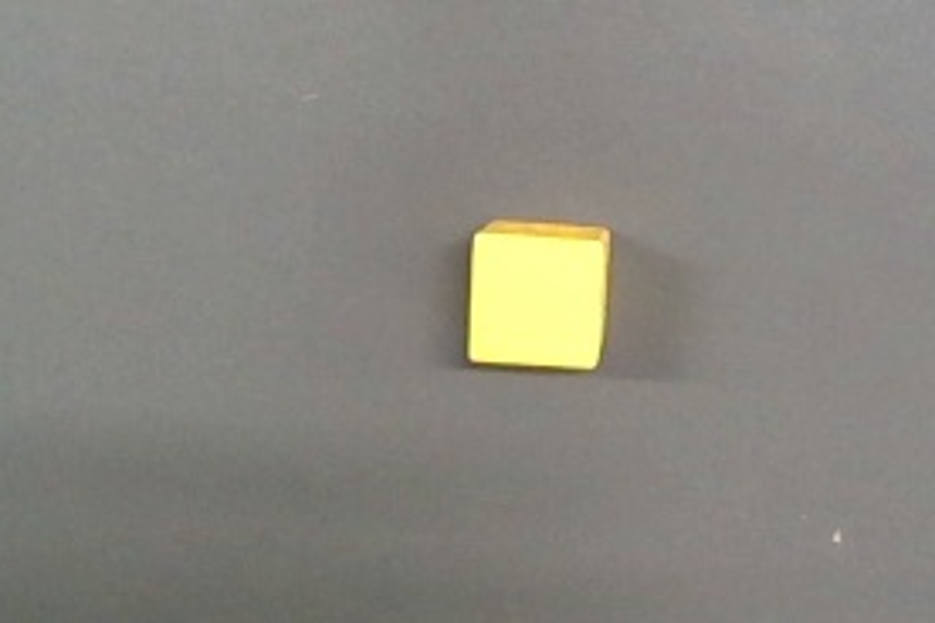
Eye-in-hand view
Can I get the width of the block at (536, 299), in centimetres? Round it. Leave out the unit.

5

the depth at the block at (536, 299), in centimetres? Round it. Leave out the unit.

50

